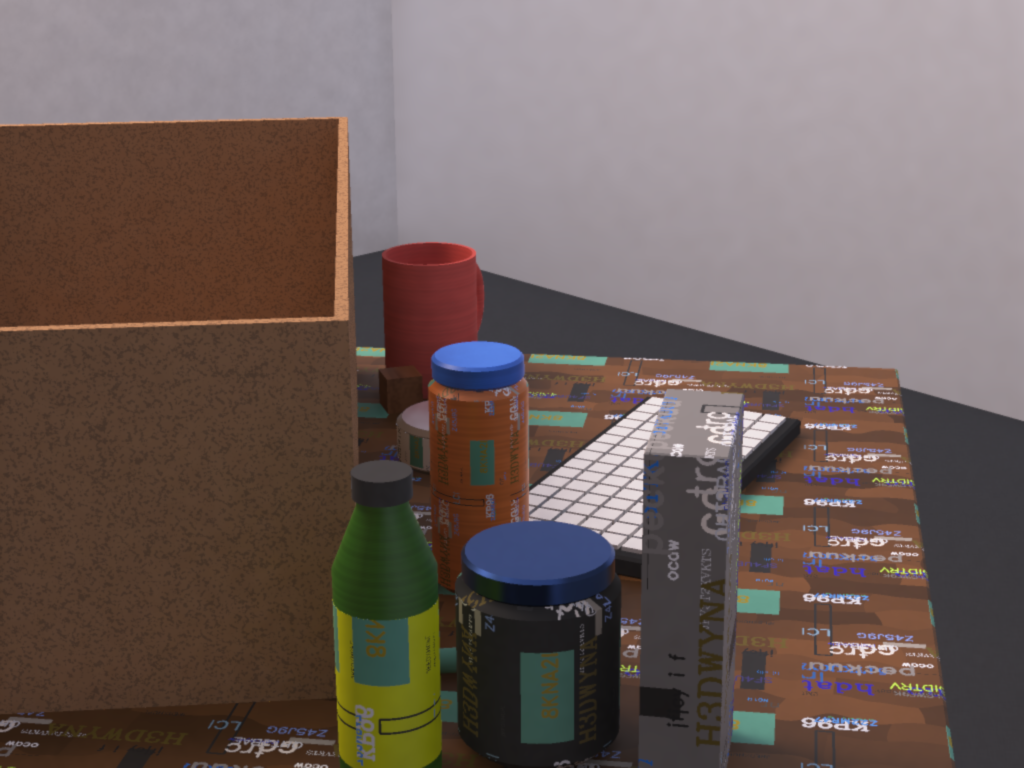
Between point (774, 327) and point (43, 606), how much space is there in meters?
3.733

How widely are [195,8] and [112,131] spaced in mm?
3617

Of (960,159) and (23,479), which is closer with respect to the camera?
(23,479)

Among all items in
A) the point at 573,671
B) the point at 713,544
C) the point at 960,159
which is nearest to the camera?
the point at 713,544

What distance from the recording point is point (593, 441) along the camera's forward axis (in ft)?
4.455

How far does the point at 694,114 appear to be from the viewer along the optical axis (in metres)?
4.627

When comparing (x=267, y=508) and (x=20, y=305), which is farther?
(x=20, y=305)

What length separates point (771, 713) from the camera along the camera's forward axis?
0.991 m

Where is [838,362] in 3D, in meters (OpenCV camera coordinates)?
(0.806, -0.053, 4.458)

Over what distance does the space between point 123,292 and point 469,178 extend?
151.47 inches

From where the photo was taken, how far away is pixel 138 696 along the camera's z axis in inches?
39.38

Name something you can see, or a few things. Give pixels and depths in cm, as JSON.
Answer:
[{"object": "jar", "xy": [476, 446], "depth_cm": 109.5}, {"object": "cube", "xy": [399, 388], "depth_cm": 145.8}]

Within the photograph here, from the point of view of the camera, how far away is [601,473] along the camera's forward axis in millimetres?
1290

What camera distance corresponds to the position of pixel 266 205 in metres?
1.519

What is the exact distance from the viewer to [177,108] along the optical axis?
5.003 m

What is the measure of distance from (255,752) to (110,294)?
2.196 ft

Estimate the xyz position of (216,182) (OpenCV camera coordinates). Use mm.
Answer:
(-247, -168, 1510)

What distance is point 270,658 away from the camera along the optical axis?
1.000 meters
